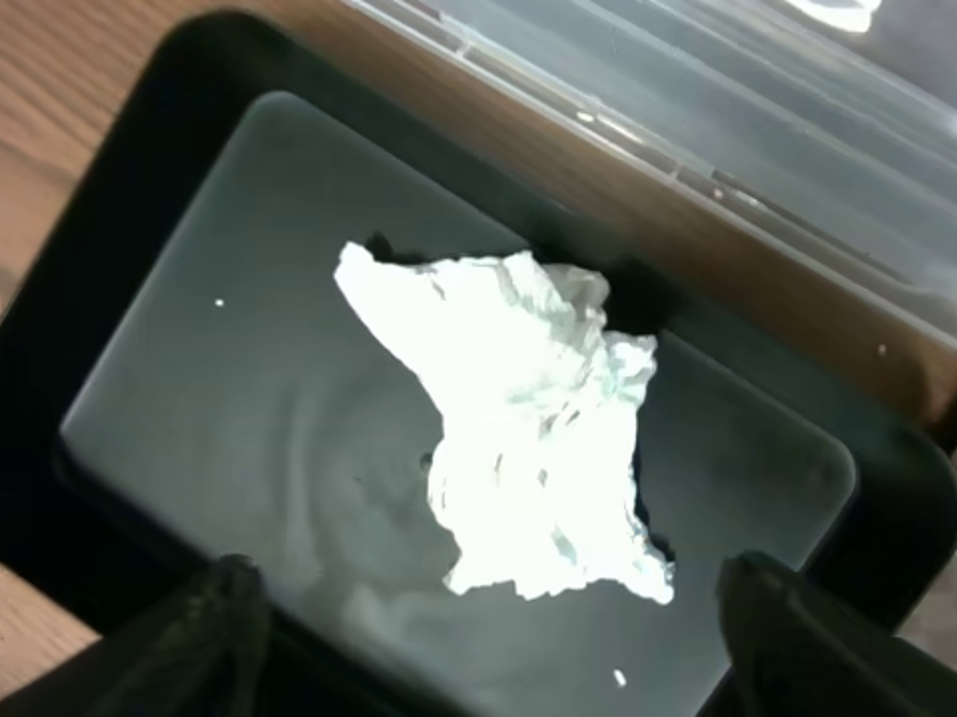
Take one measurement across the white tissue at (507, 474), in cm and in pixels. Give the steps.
True span: about 11.4 cm
Opposite edges: (491, 258), (517, 592)
Span in pixels = sqrt((517 - 491)^2 + (592 - 258)^2) = 335 px
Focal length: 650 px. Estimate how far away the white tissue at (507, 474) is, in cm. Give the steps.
Depth = focal length * true span / span in pixels = 650 * 11.4 / 335 = 22.1 cm
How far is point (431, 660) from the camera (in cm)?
22.7
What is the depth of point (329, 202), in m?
0.228
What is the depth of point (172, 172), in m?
0.222
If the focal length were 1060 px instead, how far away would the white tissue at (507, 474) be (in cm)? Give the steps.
Depth = focal length * true span / span in pixels = 1060 * 11.4 / 335 = 36.1 cm
